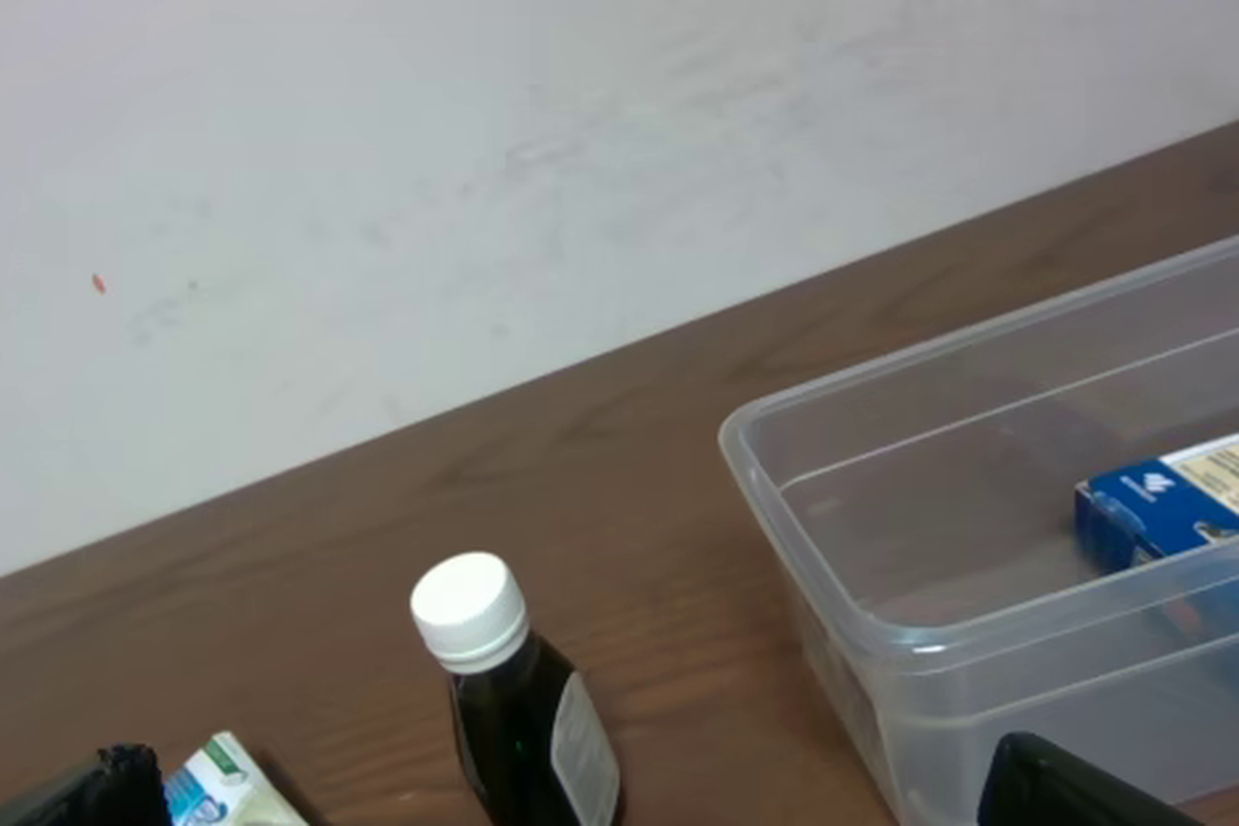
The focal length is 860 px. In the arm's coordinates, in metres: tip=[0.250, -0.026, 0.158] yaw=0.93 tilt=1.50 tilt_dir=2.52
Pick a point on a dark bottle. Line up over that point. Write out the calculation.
Dark bottle: at (525, 729)
Spot straight below the gripper: below the picture
Gap right in the picture ≈ -0.039 m
Gap up in the picture ≈ 0.112 m
Picture right, in the arm's axes = (cos(yaw), sin(yaw)) = (cos(0.93), sin(0.93)) = (0.598, 0.802)
Picture up, in the arm's axes = (-sin(yaw), cos(yaw)) = (-0.802, 0.598)
Move = gap right × picture right + gap up × picture up = -0.039 × (0.598, 0.802) + 0.112 × (-0.802, 0.598) = (-0.113, 0.036) m
New position = tip + move = (0.250, -0.026) + (-0.113, 0.036) = (0.137, 0.010) m
Length of the move = √((-0.113)² + 0.036²) = 0.119 m
Lined up already (within 0.02 m)? 0.119 ≥ 0.02, so no
